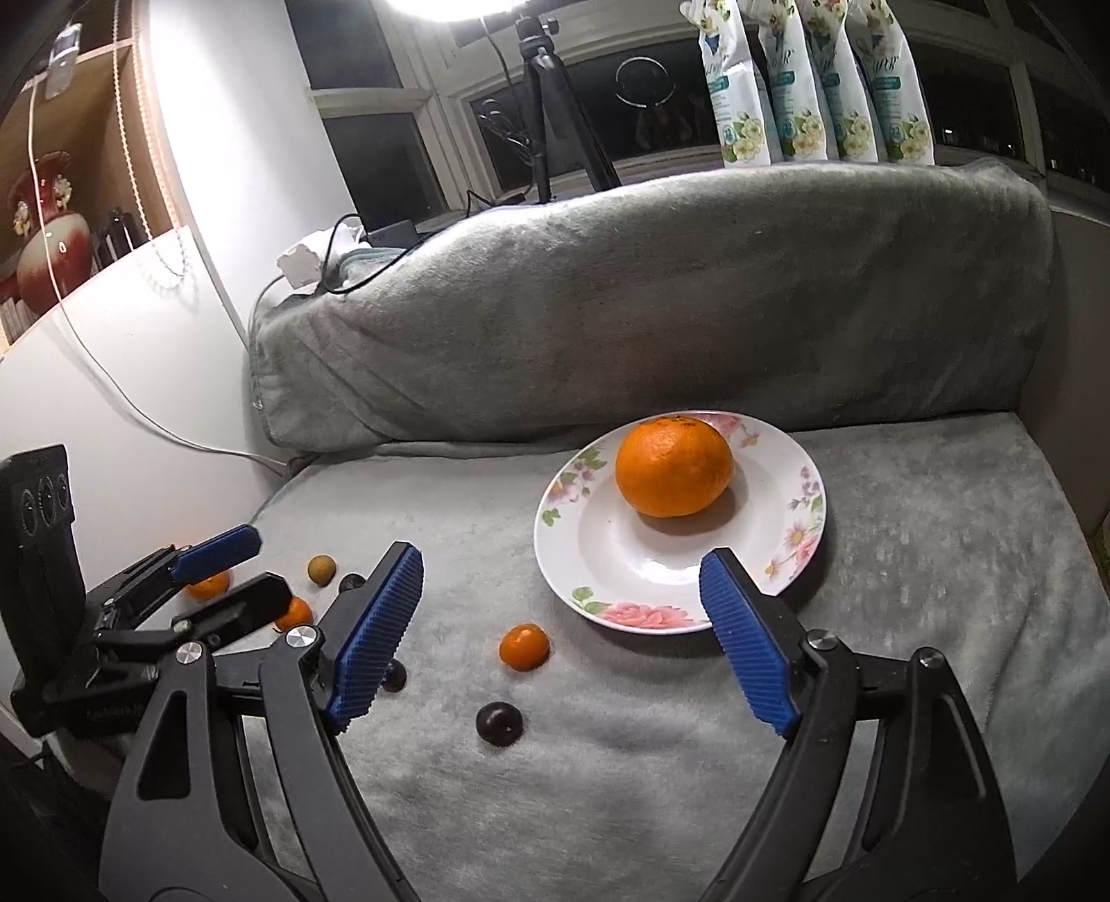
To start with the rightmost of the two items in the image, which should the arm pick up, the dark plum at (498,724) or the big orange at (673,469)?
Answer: the big orange
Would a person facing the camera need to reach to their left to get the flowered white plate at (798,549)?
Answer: yes
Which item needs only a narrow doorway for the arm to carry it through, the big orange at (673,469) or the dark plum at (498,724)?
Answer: the dark plum
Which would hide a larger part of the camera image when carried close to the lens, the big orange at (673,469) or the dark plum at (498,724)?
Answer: the big orange
